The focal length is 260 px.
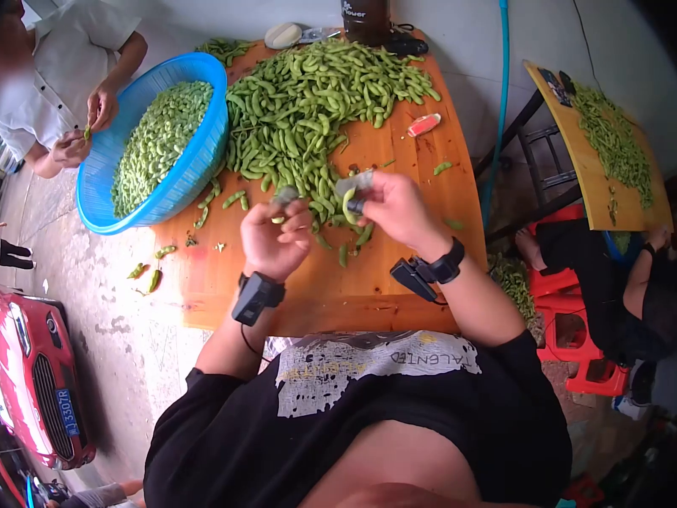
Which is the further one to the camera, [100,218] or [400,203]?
[100,218]

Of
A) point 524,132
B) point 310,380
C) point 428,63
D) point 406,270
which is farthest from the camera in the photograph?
point 524,132

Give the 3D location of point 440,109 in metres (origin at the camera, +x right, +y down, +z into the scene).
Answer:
(0.223, -0.305, 0.463)

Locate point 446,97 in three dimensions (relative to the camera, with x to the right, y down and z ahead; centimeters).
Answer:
(24.5, -34.4, 46.4)

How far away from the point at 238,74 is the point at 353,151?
15.82 inches

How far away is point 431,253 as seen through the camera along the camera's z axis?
0.302 meters

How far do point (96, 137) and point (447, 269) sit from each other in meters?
0.804

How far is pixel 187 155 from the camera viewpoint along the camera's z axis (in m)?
0.315

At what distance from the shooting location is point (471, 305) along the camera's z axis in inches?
12.54

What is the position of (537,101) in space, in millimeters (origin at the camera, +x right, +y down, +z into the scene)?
(712, -526, 589)

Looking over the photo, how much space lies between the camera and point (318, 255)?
0.426 metres

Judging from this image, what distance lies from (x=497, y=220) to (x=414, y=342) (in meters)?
1.284

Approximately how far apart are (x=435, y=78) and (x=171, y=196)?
0.614 meters

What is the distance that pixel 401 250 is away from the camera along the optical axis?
16.32 inches

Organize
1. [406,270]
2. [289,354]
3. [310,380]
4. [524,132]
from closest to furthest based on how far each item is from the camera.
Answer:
1. [310,380]
2. [289,354]
3. [406,270]
4. [524,132]

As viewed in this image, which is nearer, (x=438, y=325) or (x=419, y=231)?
(x=419, y=231)

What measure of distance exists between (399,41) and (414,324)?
67.5cm

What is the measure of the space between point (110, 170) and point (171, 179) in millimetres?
361

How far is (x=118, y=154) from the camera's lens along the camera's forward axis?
1.493 ft

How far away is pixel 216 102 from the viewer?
0.325 meters

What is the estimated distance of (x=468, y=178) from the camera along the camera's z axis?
0.426m

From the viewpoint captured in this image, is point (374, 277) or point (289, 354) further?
point (374, 277)

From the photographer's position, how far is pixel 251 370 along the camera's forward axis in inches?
13.57
